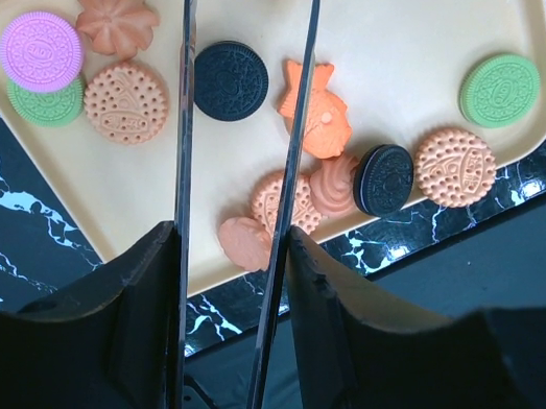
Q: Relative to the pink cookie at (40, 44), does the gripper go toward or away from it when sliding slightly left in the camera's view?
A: Toward
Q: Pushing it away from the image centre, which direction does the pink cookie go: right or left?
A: Left
